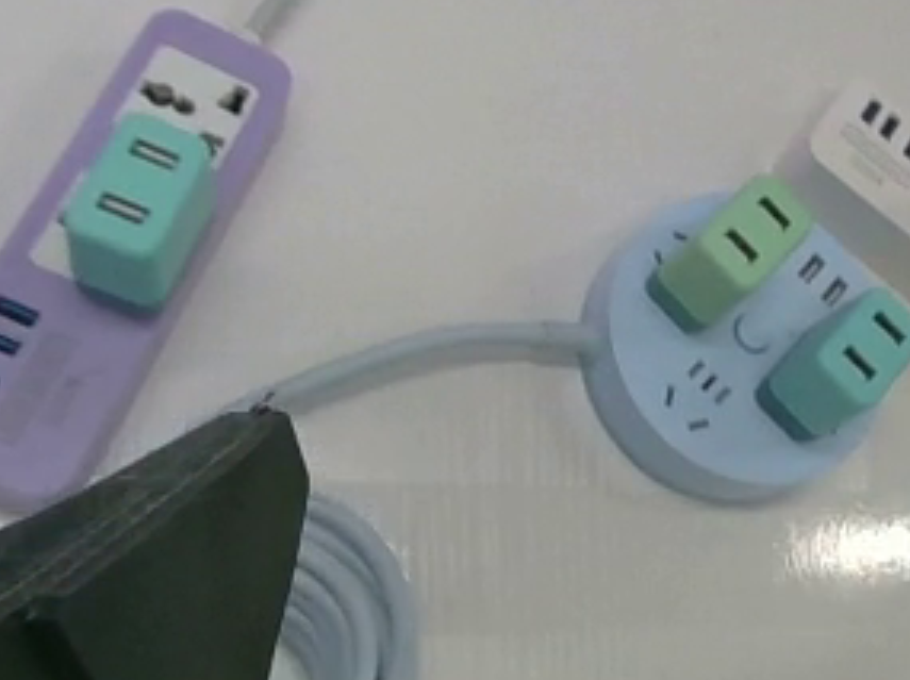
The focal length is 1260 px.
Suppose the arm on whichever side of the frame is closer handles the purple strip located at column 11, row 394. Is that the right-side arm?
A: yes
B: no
B
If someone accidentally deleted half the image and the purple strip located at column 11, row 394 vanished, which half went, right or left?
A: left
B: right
A
